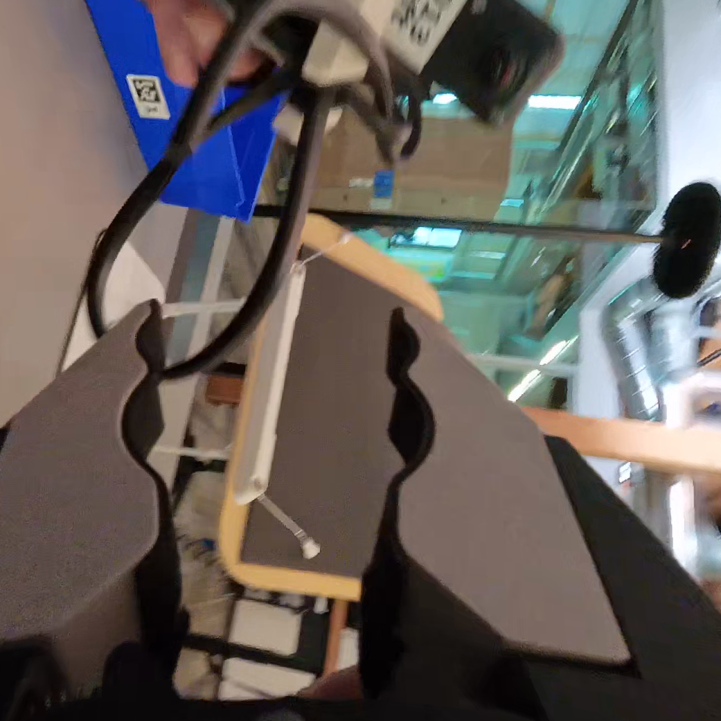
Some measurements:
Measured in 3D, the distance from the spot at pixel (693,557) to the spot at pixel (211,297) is 3.1 meters.
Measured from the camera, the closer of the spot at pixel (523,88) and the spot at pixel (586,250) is the spot at pixel (523,88).
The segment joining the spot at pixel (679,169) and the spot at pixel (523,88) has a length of 3.9 meters.
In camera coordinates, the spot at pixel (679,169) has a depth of 3.6 meters.
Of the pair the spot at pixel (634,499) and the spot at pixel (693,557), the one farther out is the spot at pixel (634,499).
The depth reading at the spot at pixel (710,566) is 3.1 meters.
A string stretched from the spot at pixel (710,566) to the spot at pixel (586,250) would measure 2.6 meters.
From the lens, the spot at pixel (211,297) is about 0.8 meters away.
